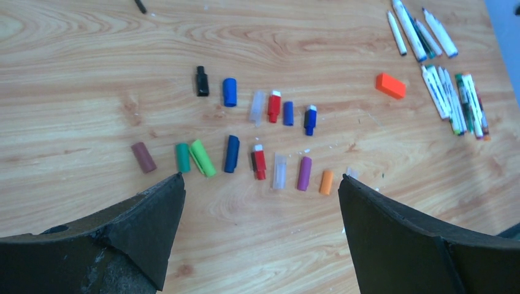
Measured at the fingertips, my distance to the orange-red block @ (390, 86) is 35 centimetres.
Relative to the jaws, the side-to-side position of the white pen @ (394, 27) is 23 centimetres right.
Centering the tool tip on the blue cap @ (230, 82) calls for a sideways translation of 4 centimetres left.
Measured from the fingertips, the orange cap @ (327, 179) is 21 centimetres away.
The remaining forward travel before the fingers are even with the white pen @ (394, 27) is 37 centimetres.
